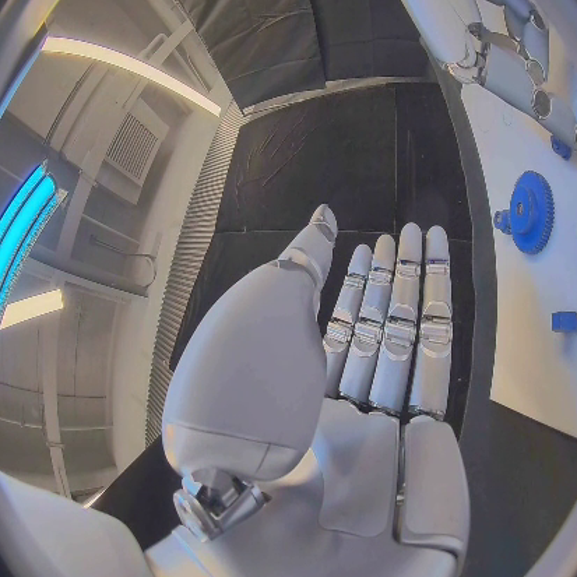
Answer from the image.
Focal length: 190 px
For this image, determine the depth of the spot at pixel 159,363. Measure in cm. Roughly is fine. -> About 112 centimetres from the camera.
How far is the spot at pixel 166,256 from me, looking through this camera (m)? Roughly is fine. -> 1.31 metres.
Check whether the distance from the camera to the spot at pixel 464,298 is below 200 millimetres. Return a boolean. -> false
